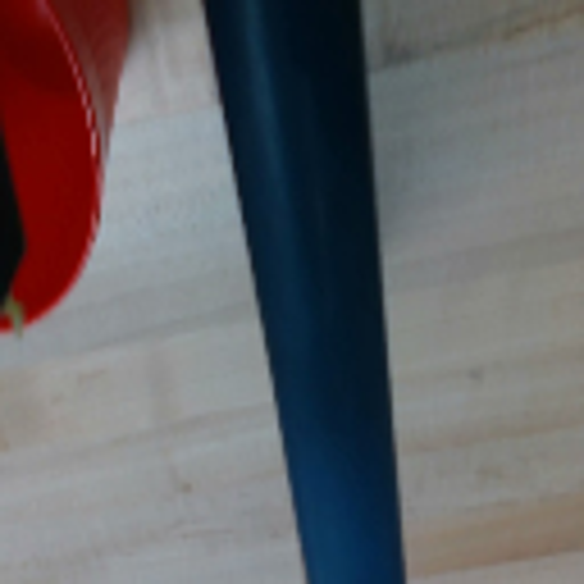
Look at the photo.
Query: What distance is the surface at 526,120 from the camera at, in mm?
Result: The surface at 526,120 lies at roughly 212 mm from the camera.
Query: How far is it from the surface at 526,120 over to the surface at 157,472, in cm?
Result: The segment joining the surface at 526,120 and the surface at 157,472 has a length of 20.3 cm.
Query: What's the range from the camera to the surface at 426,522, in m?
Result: The depth of the surface at 426,522 is 0.296 m.
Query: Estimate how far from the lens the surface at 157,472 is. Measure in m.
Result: The surface at 157,472 is at a depth of 0.279 m.
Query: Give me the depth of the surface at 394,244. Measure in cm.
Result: Measured from the camera, the surface at 394,244 is 23.1 cm away.
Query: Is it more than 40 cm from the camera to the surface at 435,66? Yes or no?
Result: No
